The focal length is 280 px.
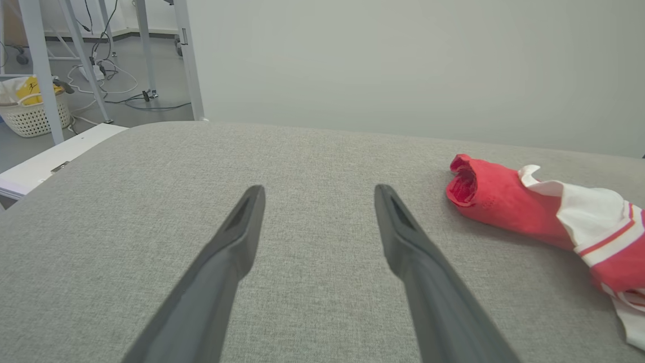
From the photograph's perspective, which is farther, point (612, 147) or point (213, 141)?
point (612, 147)

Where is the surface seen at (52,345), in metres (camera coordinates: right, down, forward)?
(-0.171, 0.105, 0.158)

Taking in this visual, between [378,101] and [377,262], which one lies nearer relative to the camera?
[377,262]

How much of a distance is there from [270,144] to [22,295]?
0.279m

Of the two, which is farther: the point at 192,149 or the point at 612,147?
the point at 612,147

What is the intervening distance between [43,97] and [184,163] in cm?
88.2

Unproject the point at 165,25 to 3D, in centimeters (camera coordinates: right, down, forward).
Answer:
(-156.8, -156.5, 258.0)

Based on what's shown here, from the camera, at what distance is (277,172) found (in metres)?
0.317

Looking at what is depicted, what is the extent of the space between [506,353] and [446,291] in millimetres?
15

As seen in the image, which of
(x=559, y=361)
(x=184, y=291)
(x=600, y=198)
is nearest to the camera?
(x=184, y=291)

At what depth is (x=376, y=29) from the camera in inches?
21.74

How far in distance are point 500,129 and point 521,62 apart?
0.155 meters

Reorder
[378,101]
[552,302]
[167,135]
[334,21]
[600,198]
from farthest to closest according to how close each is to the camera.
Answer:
[378,101]
[334,21]
[167,135]
[600,198]
[552,302]

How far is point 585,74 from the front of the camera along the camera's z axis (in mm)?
582

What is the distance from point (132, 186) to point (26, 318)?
0.144 metres

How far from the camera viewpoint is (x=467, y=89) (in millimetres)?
616

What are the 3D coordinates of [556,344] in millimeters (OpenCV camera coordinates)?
(160, 112, 190)

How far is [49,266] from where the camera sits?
0.658 ft

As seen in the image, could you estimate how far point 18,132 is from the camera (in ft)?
3.220

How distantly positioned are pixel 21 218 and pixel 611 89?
1024 mm

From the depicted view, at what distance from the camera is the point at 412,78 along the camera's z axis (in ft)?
1.994

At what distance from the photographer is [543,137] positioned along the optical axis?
2.214 ft

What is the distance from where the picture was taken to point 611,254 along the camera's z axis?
0.206 m
